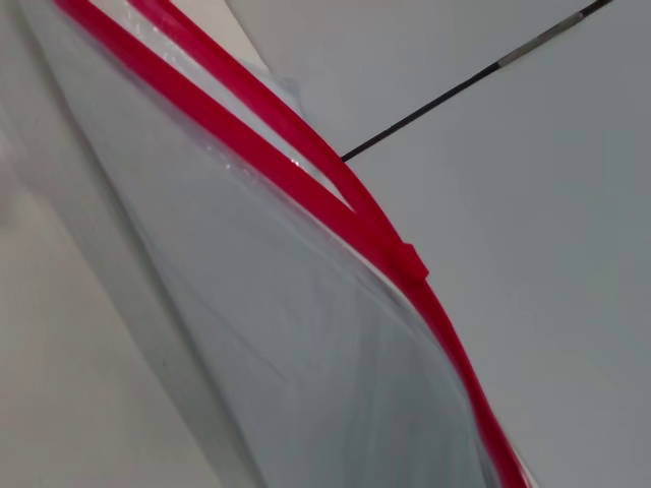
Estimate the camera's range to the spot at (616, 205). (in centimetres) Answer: ~33.9 centimetres
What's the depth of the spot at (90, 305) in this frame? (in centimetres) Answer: ~22.0 centimetres
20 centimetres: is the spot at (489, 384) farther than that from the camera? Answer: Yes
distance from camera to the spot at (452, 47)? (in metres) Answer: ~0.337 metres
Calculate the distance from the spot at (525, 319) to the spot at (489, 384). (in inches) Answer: ~2.5 inches
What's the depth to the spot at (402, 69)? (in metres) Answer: ~0.354 metres
